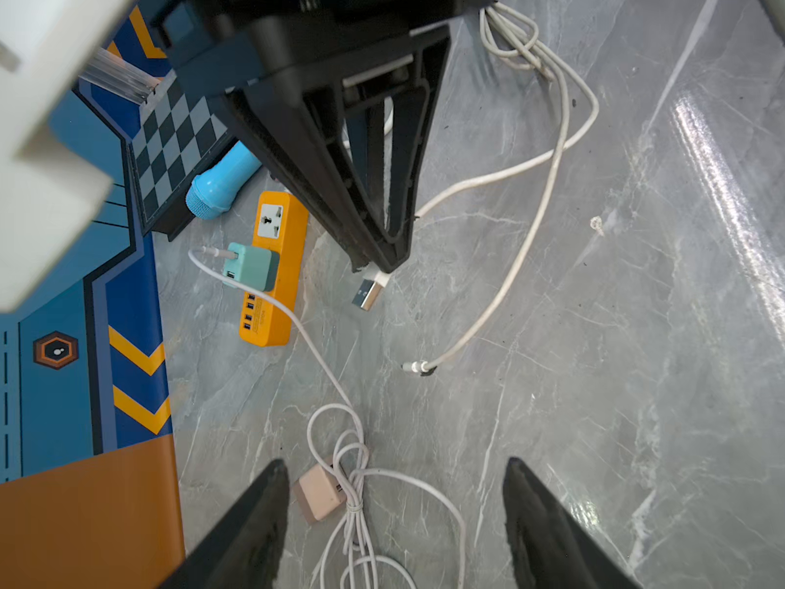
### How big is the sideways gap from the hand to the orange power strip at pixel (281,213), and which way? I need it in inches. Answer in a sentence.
The TCP must translate sideways to align with the orange power strip at pixel (281,213), by 4.9 inches left.

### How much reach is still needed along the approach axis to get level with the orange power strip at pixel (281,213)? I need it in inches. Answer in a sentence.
The forward distance from the fingertips along the tool axis to the orange power strip at pixel (281,213) is 11.4 inches.

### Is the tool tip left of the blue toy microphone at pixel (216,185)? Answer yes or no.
No.

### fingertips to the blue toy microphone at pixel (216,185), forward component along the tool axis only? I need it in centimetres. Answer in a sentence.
Along where the gripper points, the separation between its tips and the blue toy microphone at pixel (216,185) is 35.2 centimetres.

